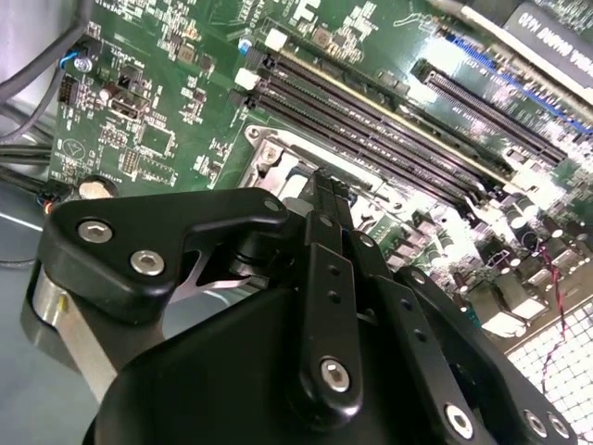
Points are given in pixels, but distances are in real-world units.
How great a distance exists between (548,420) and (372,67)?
151 mm

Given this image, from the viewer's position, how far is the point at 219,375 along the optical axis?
6.1cm

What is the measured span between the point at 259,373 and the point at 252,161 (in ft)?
0.483

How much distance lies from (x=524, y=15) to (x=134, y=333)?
0.408 ft

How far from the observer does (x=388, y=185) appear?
0.681 ft

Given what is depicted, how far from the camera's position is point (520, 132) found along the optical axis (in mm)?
179

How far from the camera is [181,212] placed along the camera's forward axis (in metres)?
0.090

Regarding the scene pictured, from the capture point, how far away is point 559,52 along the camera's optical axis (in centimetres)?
10.3

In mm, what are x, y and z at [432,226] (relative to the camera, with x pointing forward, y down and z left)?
(220, 4, -82)

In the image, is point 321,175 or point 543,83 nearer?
point 543,83

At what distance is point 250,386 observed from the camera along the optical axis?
62 mm

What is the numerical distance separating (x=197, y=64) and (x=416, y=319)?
152 millimetres

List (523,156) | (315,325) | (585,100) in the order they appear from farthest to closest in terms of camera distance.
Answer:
(523,156), (585,100), (315,325)

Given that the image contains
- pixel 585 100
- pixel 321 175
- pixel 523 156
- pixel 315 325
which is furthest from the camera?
pixel 523 156

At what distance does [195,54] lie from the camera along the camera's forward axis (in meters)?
0.172

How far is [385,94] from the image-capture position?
17.7 centimetres

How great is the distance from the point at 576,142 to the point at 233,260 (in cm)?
19.3

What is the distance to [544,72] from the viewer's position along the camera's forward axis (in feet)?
0.354

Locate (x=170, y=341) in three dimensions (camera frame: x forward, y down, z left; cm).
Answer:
(6.5, 2.1, 2.2)

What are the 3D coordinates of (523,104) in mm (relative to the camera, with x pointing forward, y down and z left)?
(181, -58, -114)

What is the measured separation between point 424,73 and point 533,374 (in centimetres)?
19.1

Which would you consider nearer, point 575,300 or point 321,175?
point 321,175

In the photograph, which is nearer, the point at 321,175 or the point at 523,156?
the point at 321,175
